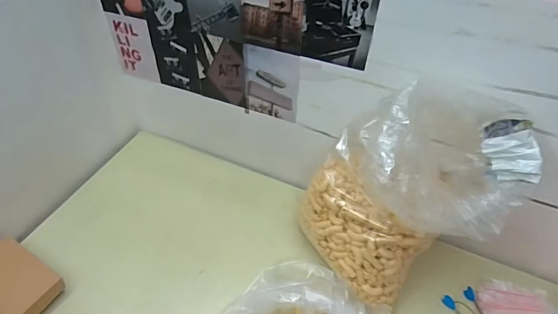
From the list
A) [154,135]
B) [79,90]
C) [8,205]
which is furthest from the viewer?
[154,135]

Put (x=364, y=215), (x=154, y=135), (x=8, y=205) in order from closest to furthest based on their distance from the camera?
(x=364, y=215) → (x=8, y=205) → (x=154, y=135)

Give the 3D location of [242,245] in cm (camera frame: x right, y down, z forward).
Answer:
(-8.2, 19.8, 82.5)

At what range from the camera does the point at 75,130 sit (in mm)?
888

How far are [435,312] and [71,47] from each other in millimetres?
920

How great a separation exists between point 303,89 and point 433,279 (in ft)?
1.485

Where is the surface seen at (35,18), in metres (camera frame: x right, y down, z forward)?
(-0.474, -0.268, 0.708)

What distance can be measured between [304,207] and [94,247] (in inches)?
18.71

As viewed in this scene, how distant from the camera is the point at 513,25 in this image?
52.9 cm

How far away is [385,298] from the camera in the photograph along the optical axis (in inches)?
27.59

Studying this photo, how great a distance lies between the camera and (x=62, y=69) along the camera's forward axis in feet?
2.653

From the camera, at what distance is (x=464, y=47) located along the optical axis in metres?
0.570

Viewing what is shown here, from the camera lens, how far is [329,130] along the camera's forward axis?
0.761m

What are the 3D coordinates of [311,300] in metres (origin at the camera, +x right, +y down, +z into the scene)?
(0.054, 0.246, 0.644)

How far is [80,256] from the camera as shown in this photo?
0.788m

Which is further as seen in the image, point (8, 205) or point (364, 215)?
point (8, 205)

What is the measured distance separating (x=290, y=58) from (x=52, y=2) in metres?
0.483

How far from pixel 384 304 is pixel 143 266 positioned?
0.491 m

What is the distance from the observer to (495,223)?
0.546m

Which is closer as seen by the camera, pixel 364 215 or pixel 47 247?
pixel 364 215

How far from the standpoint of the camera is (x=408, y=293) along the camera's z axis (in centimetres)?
75.6

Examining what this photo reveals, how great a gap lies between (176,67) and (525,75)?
656 millimetres

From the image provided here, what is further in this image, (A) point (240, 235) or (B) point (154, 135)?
(B) point (154, 135)
